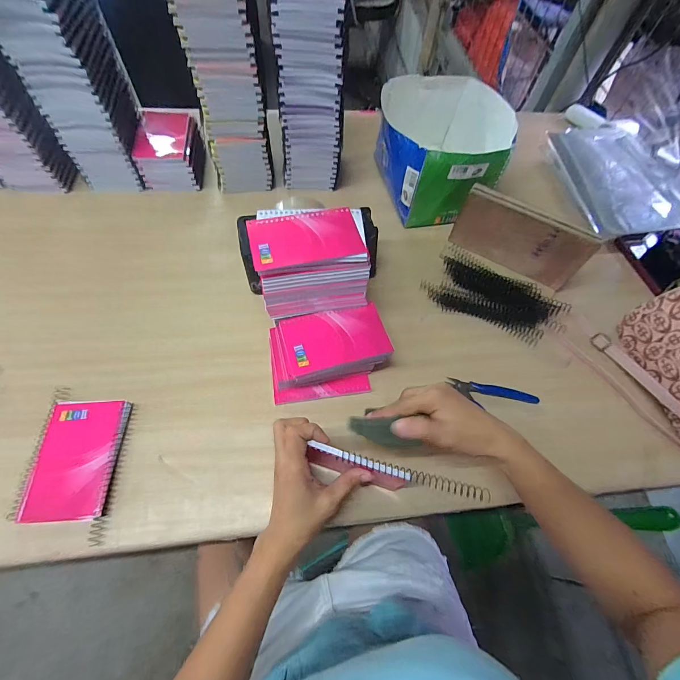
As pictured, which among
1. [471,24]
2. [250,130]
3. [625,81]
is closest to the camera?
[250,130]

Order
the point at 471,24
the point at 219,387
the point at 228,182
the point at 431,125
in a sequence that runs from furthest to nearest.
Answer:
the point at 471,24, the point at 431,125, the point at 228,182, the point at 219,387

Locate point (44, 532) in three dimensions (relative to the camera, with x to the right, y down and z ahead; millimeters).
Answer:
(-319, 208, 366)

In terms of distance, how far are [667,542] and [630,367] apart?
538 mm

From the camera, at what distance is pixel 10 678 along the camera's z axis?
101.4cm

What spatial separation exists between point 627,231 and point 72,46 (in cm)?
89.6

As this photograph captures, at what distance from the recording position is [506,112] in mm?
588

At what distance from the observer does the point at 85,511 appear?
37.3 centimetres

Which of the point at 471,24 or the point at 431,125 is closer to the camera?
the point at 431,125

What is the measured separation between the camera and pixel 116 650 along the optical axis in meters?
1.058

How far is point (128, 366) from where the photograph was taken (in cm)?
47.1

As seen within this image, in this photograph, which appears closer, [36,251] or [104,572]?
[36,251]

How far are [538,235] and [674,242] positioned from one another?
0.295 metres

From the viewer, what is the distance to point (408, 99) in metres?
0.643

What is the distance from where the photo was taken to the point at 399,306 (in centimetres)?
54.3

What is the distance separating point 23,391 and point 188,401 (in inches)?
8.21

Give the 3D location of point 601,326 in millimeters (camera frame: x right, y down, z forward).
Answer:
(415, -22, 538)

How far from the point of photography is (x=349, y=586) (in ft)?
1.641

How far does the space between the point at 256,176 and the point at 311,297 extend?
1.100ft

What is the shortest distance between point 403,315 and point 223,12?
1.484 ft

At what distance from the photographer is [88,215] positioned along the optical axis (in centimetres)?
60.1

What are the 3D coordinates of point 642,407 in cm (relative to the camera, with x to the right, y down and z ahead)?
(42.5, 9.5, 47.6)

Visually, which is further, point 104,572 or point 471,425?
point 104,572
